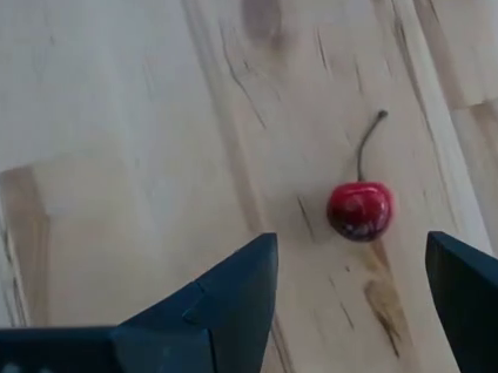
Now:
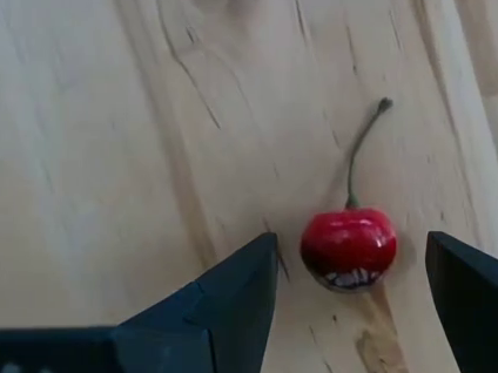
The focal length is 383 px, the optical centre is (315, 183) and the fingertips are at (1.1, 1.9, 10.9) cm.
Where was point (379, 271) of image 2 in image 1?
[381, 228]
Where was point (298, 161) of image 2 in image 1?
[321, 151]
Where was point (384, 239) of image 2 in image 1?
[386, 203]
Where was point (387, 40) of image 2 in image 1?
[382, 70]
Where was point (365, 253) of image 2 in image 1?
[372, 212]
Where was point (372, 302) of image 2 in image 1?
[375, 256]
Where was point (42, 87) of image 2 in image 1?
[136, 95]
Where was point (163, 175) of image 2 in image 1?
[223, 161]
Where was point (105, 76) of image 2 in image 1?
[183, 90]
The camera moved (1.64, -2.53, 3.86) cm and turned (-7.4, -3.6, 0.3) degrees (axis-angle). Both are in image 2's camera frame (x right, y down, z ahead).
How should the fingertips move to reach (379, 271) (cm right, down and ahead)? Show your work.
In image 1: (381, 228)
Lens distortion: small
Corrected for the turn = (381, 228) rotated by (7.4, 3.6, -0.3) degrees = (406, 178)
Parallax in y = 178 - 271 = -93 px
Pixels from centre = 178 - 183 = -5 px
Depth = (focal length * move down - pixels from centre * move ahead) / parallax = (383 * (-2.53) - (-5) * 3.86) / (-93) = (-968.99 - (-19.3)) / (-93) = -949.69 / (-93) = 10.2 cm
Right of the camera = (x - centre x) * depth / focal length = (379 - 315) * 10.2 / 383 = 1.7 cm
Down from the camera = (y - centre y) * depth / focal length = (271 - 183) * 10.2 / 383 = 2.3 cm
Offset = (right, down, depth) - fingertips = (1.7, 2.3, 10.2) - (1.1, 1.9, 10.9) = (0.6, 0.4, -0.7) cm
Is that point where the fingertips would close? yes
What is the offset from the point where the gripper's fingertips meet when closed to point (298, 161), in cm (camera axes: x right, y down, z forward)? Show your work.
In image 1: (321, 151)
Lens distortion: small
Corrected for the turn = (321, 151) rotated by (7.4, 3.6, -0.3) degrees = (345, 100)
Parallax in y = 100 - 161 = -61 px
Pixels from centre = 100 - 183 = -83 px
Depth = (focal length * move down - pixels from centre * move ahead) / parallax = (383 * (-2.53) - (-83) * 3.86) / (-61) = (-968.99 - (-320.38)) / (-61) = -648.61 / (-61) = 10.6 cm
Right of the camera = (x - centre x) * depth / focal length = (298 - 315) * 10.6 / 383 = -0.5 cm
Down from the camera = (y - centre y) * depth / focal length = (161 - 183) * 10.6 / 383 = -0.6 cm
Offset = (right, down, depth) - fingertips = (-0.5, -0.6, 10.6) - (1.1, 1.9, 10.9) = (-1.6, -2.5, -0.3) cm
Is that point where the fingertips would close? no
